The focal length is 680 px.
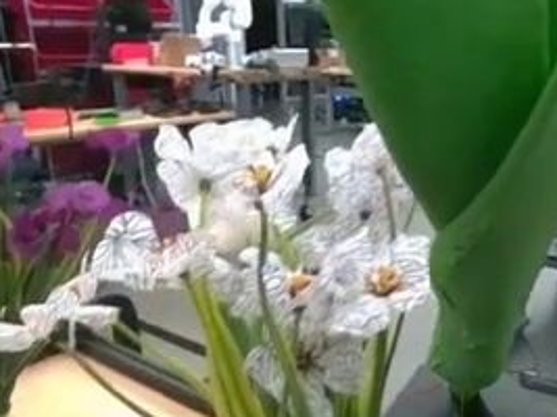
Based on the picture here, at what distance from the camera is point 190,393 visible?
2.226 feet

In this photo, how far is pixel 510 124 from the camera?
0.256 ft

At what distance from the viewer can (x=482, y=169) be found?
0.266 ft

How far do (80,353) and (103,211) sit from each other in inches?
17.84

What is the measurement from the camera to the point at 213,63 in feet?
12.698

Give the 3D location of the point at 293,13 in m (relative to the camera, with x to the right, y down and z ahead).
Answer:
(0.130, -1.400, 5.074)

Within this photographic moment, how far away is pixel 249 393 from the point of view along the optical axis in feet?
0.604

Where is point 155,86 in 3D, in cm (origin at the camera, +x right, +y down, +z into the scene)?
(-70.7, -71.7, 430.4)

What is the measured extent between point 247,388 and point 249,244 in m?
0.041

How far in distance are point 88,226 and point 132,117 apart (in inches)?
131.20

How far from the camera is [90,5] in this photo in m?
5.053

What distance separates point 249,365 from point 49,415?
1.877ft

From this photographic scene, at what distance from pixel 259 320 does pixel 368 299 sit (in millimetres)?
30

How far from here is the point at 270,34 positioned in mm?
5062

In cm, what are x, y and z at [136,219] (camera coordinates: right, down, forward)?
(-3.4, 0.3, 17.8)

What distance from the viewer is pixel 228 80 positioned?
12.673 ft

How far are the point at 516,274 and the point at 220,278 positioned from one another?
0.098m

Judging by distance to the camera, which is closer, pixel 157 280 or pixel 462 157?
pixel 462 157

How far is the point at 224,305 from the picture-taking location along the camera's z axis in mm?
175
